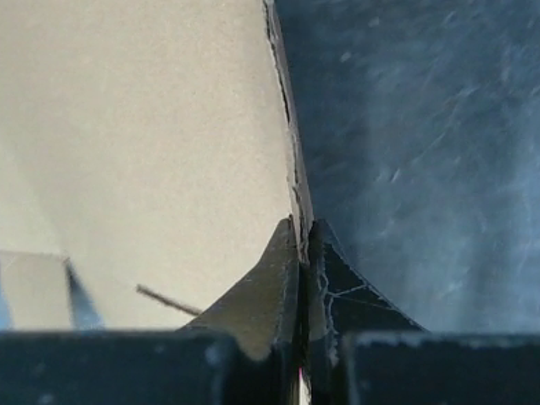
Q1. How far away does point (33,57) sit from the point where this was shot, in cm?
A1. 22.2 centimeters

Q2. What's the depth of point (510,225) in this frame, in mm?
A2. 196 millimeters

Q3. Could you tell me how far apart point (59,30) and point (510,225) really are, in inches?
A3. 7.3 inches

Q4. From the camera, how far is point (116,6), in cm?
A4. 19.1 centimeters

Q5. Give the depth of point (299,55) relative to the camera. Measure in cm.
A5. 18.7 centimeters

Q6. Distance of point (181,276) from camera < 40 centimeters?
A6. yes

